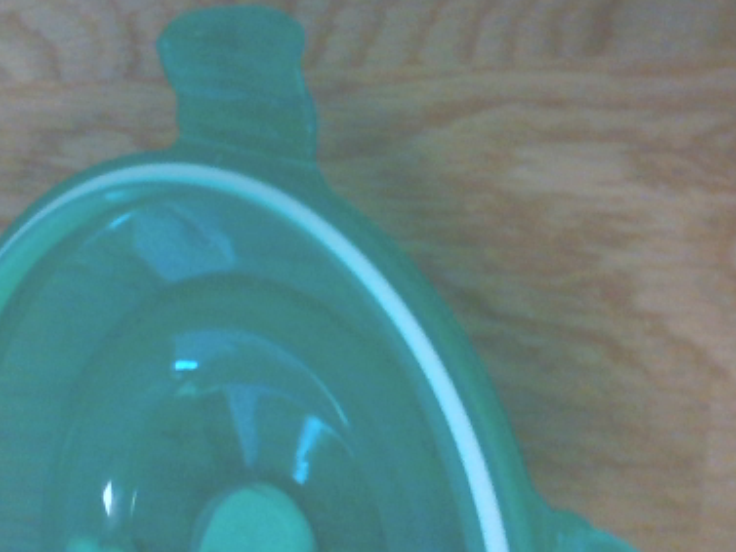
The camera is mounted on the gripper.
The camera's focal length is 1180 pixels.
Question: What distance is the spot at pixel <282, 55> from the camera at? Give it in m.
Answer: Around 0.256 m.

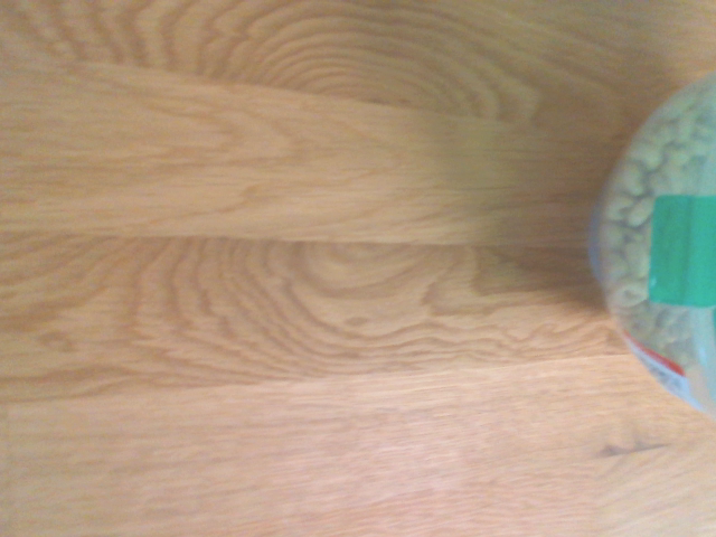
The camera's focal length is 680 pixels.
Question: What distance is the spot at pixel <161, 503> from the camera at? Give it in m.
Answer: Around 0.244 m.

